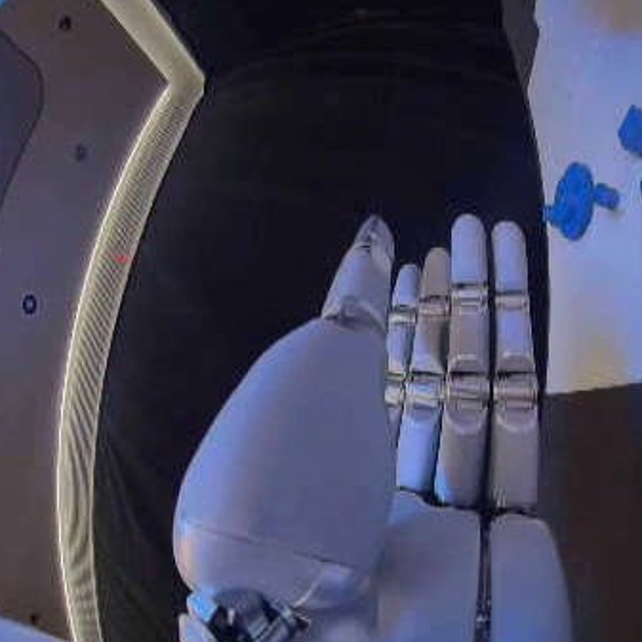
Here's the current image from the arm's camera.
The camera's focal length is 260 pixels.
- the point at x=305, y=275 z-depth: 74.9 cm
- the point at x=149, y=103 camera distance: 127.3 cm
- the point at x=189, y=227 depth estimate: 107.7 cm
